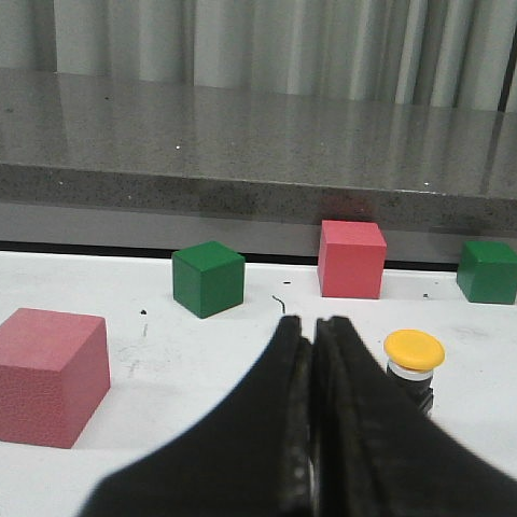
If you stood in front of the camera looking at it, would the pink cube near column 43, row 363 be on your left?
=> no
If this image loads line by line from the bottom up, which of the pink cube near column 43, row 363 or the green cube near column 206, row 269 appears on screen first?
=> the pink cube
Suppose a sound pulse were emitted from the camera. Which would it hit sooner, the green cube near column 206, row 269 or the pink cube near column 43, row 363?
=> the pink cube
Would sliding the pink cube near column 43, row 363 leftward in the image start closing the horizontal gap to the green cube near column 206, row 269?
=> no
